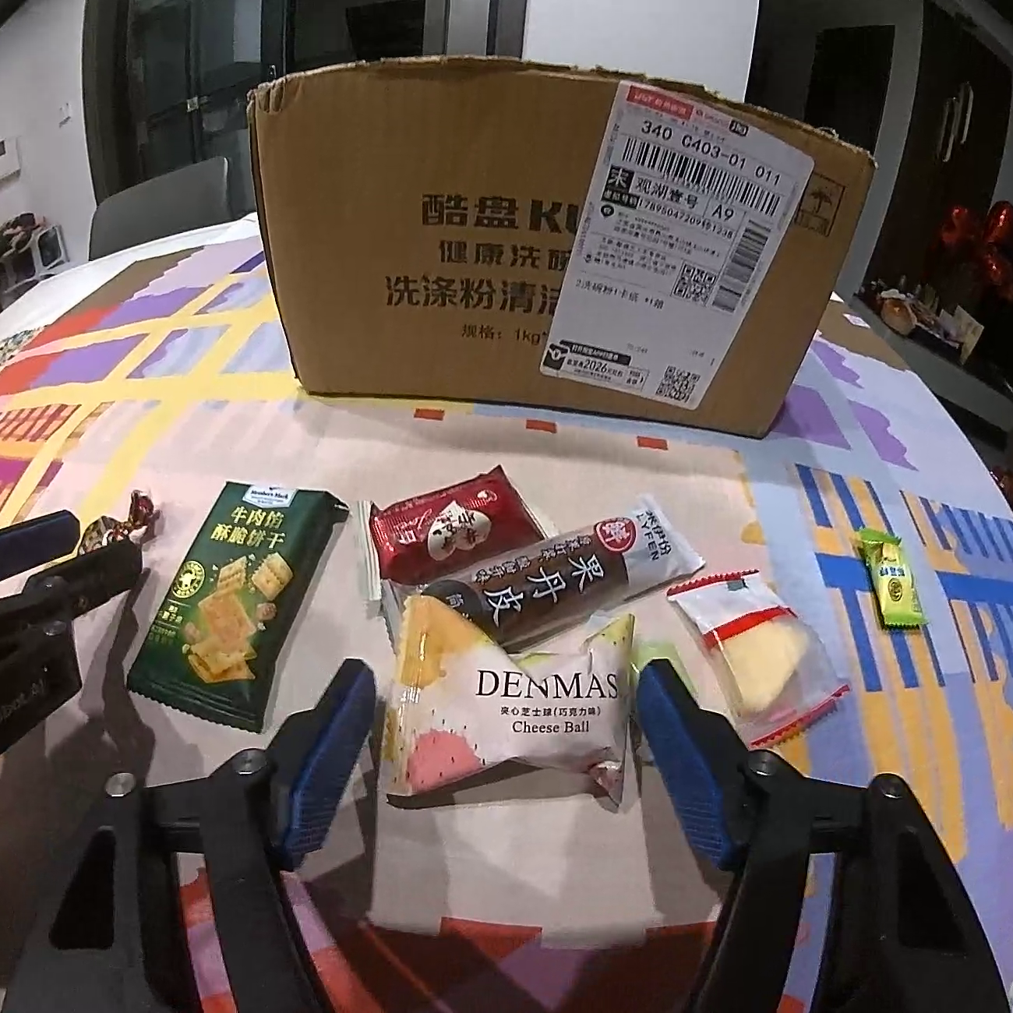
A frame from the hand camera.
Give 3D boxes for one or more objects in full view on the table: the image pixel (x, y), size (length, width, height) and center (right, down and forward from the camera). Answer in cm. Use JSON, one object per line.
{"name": "fruit leather snack bar", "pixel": [460, 707], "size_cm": [5.8, 4.7, 3.0], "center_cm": [0.0, 5.0, 11.1]}

